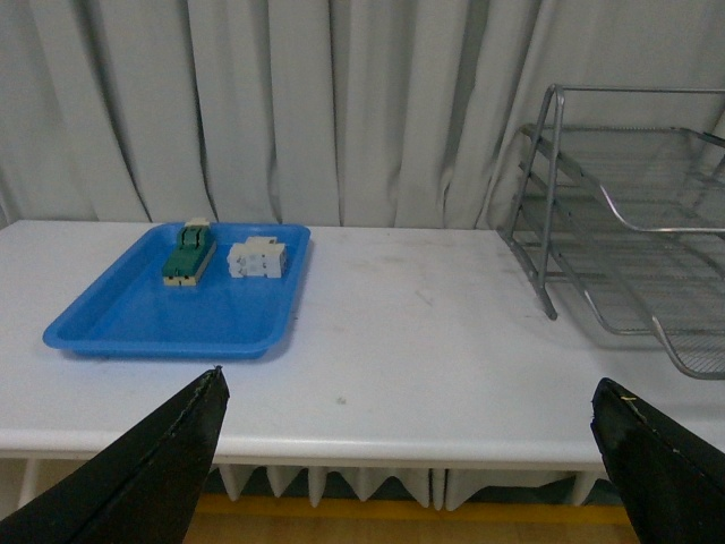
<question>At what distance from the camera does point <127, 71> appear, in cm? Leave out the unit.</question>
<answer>64.2</answer>
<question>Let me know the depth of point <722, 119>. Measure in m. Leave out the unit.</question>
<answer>0.645</answer>
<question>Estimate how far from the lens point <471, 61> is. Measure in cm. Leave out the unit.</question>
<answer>64.1</answer>
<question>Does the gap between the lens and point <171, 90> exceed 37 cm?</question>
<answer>Yes.</answer>
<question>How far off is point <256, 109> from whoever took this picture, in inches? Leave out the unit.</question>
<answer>26.2</answer>
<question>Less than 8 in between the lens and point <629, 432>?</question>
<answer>Yes.</answer>
